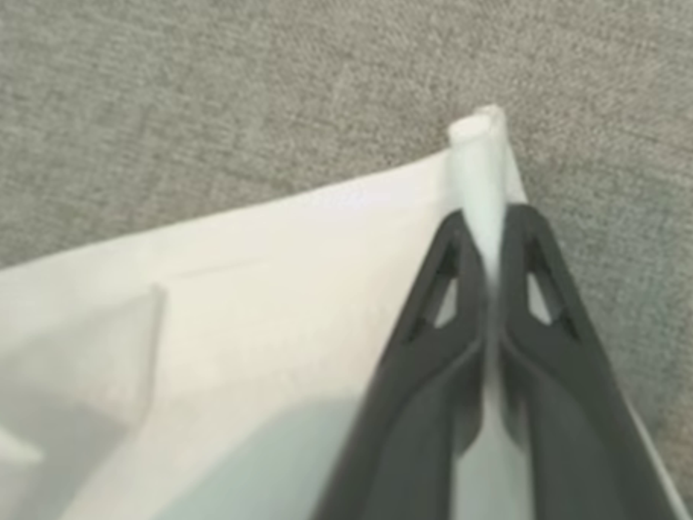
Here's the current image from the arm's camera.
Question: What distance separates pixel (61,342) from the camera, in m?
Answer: Maybe 0.117 metres.

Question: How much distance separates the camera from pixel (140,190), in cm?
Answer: That's 11.7 centimetres.

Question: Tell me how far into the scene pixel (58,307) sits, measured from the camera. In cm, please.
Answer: 11.7 centimetres, roughly.

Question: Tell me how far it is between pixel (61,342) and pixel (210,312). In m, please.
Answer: Roughly 0.022 metres.

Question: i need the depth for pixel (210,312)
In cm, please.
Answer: Approximately 11.4 centimetres.

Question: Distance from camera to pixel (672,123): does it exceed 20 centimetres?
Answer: no

